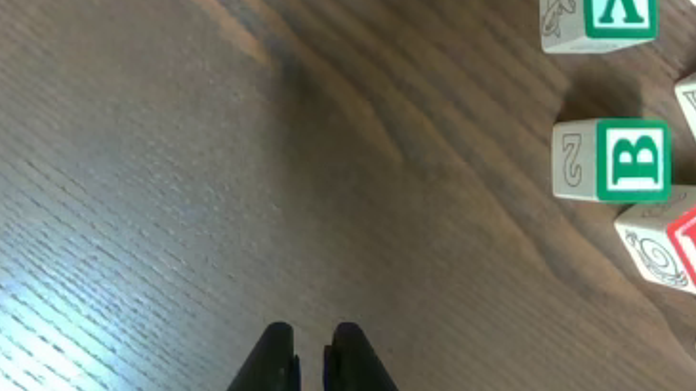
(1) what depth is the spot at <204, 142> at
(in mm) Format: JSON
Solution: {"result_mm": 228}
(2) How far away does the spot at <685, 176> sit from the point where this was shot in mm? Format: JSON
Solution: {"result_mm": 273}
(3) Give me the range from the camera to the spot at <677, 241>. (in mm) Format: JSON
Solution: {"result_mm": 239}
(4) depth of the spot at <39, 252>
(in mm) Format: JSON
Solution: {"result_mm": 218}
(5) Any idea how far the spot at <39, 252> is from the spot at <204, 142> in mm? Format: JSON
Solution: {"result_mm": 71}
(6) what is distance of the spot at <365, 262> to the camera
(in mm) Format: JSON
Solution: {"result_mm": 245}
